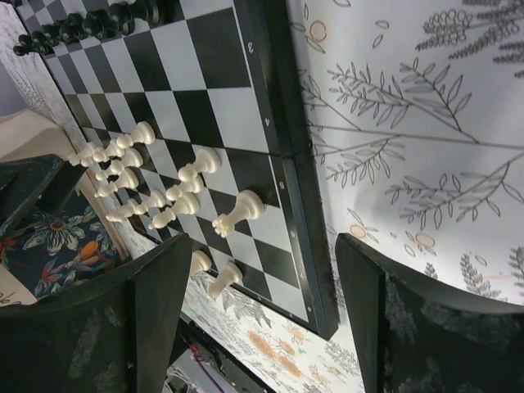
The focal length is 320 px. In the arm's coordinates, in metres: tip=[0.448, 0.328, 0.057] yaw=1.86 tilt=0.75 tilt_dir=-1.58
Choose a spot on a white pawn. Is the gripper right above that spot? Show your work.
White pawn: pixel (208, 163)
Spot straight below the gripper: (299, 210)
Offset right in the image ≈ -0.058 m
Offset up in the image ≈ 0.010 m
Image right, in the arm's axes = (cos(yaw), sin(yaw)) = (cos(1.86), sin(1.86)) = (-0.285, 0.958)
Image up, in the arm's axes = (-sin(yaw), cos(yaw)) = (-0.958, -0.285)
Move = offset right × image right + offset up × image up = -0.058 × (-0.285, 0.958) + 0.010 × (-0.958, -0.285) = (0.007, -0.058) m
New position = tip + move = (0.448, 0.328) + (0.007, -0.058) = (0.455, 0.270) m
Length of the move = √(0.007² + (-0.058)²) = 0.058 m
Lined up (within 0.02 m)? 0.058 ≥ 0.02, so no
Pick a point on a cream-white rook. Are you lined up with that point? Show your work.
Cream-white rook: pixel (128, 180)
Spot straight below the gripper: (299, 210)
Offset right in the image ≈ -0.180 m
Offset up in the image ≈ -0.057 m (measured parallel to the ground, though from here the point appears above the landing spot)
Image right, in the arm's axes = (cos(yaw), sin(yaw)) = (cos(1.86), sin(1.86)) = (-0.285, 0.958)
Image up, in the arm's axes = (-sin(yaw), cos(yaw)) = (-0.958, -0.285)
Move = offset right × image right + offset up × image up = -0.180 × (-0.285, 0.958) + (-0.057) × (-0.958, -0.285) = (0.106, -0.156) m
New position = tip + move = (0.448, 0.328) + (0.106, -0.156) = (0.554, 0.172) m
Length of the move = √(0.106² + (-0.156)²) = 0.189 m
Lined up (within 0.02 m)? 0.189 ≥ 0.02, so no
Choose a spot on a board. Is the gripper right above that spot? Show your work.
Board: pixel (205, 77)
Spot straight below the gripper: (299, 210)
Offset right in the image ≈ -0.057 m
Offset up in the image ≈ 0.058 m
Image right, in the arm's axes = (cos(yaw), sin(yaw)) = (cos(1.86), sin(1.86)) = (-0.285, 0.958)
Image up, in the arm's axes = (-sin(yaw), cos(yaw)) = (-0.958, -0.285)
Move = offset right × image right + offset up × image up = -0.057 × (-0.285, 0.958) + 0.058 × (-0.958, -0.285) = (-0.039, -0.071) m
New position = tip + move = (0.448, 0.328) + (-0.039, -0.071) = (0.409, 0.257) m
Length of the move = √((-0.039)² + (-0.071)²) = 0.081 m
Lined up (within 0.02 m)? 0.081 ≥ 0.02, so no
